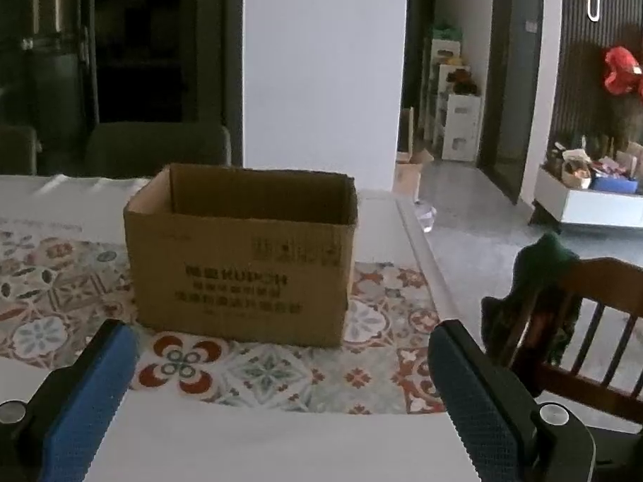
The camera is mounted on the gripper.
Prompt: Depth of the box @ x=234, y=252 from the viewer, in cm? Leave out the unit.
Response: 41.4

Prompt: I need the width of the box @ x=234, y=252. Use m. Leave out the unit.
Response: 0.226

